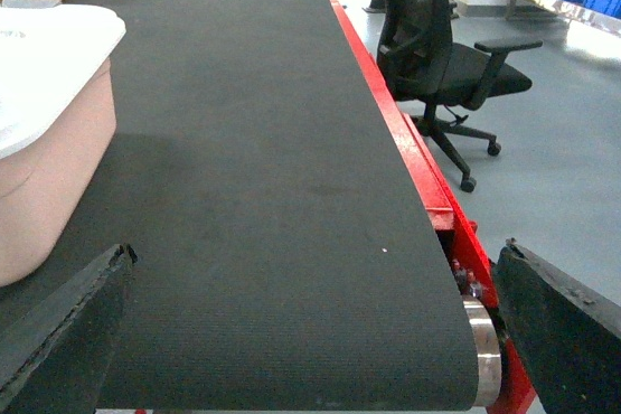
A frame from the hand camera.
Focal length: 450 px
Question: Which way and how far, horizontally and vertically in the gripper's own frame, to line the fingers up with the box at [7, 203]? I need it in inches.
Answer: 7.9 to the left; 4.8 down

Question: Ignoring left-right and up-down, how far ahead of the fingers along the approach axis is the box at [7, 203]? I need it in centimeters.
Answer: 18.3

